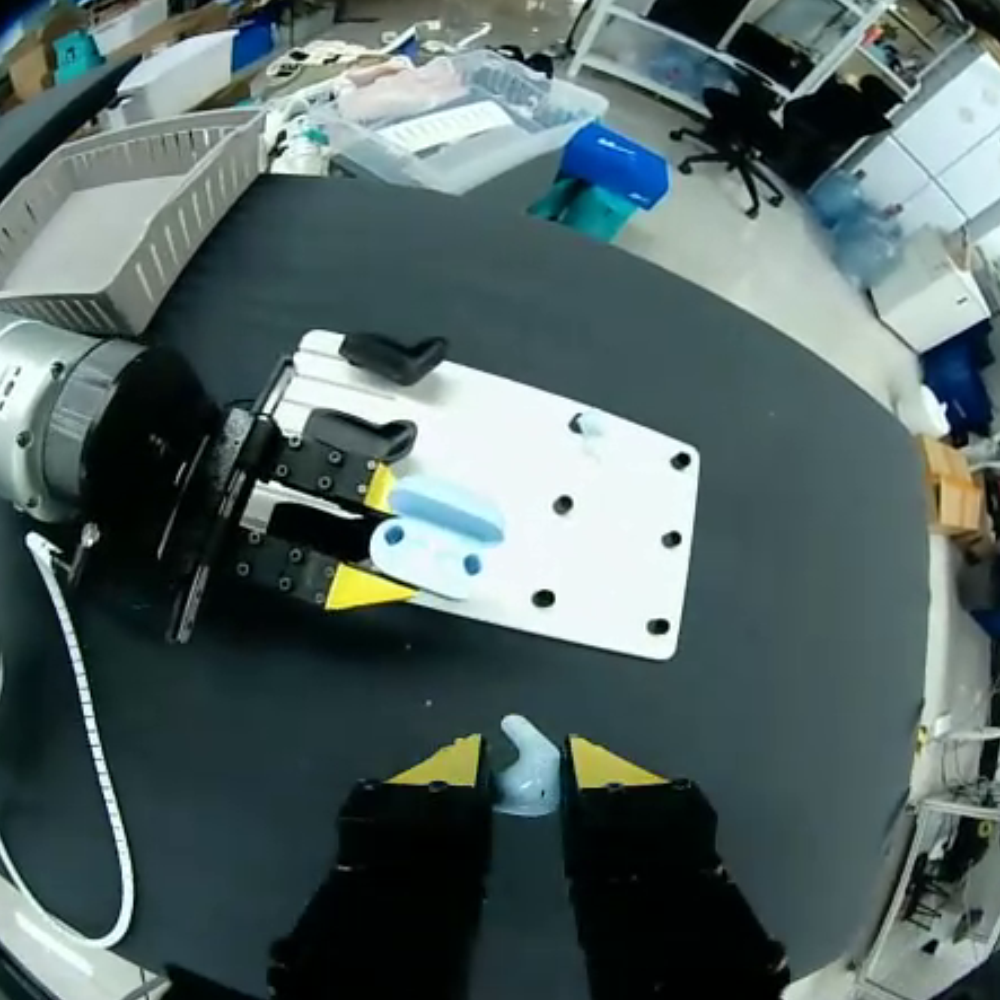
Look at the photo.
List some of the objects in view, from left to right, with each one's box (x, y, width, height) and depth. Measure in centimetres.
1. white board with holes: [278, 332, 422, 327], 30.8 cm
2. blue box: [560, 122, 108, 88], 87.3 cm

